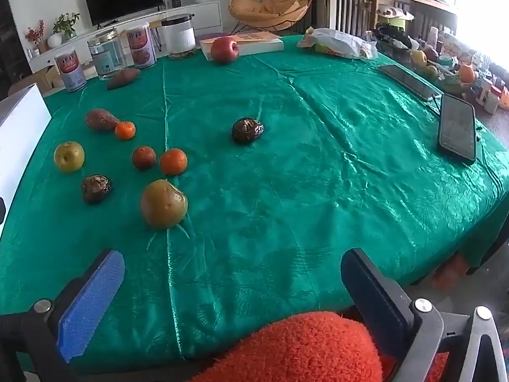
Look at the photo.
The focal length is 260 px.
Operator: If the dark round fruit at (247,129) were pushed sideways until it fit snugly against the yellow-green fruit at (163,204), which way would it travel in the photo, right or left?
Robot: left
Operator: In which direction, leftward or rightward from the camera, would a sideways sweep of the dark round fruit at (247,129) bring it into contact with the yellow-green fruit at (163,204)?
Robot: leftward
